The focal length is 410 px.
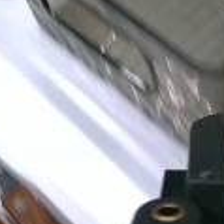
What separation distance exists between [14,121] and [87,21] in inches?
2.90

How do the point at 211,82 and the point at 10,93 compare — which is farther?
the point at 10,93

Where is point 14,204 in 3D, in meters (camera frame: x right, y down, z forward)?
(-0.042, 0.041, 0.192)

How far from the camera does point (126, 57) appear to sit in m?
0.185

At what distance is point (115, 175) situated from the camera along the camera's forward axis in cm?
20.0

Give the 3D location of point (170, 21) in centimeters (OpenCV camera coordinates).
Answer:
(3.6, -5.4, 24.5)

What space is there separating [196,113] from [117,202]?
62 millimetres

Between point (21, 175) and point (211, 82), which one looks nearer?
point (211, 82)

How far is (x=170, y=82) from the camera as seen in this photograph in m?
0.156

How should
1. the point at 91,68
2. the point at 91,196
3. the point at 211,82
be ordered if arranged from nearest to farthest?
the point at 211,82, the point at 91,196, the point at 91,68

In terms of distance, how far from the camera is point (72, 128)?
0.720 ft

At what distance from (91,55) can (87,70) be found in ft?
0.074

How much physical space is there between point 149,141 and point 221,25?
0.085m

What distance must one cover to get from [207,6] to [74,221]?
146mm

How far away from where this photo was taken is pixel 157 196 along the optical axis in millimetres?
188

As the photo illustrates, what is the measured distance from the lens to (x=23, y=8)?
276 millimetres

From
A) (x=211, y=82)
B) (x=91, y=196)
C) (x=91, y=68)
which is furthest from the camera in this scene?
(x=91, y=68)

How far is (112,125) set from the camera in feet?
0.706

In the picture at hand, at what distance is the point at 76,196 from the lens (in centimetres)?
19.9

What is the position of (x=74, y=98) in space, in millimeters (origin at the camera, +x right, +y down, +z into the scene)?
(-19, -7, 229)

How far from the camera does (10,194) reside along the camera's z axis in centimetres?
19.7

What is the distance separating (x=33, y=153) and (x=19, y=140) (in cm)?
1.1

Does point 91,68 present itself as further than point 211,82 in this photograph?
Yes
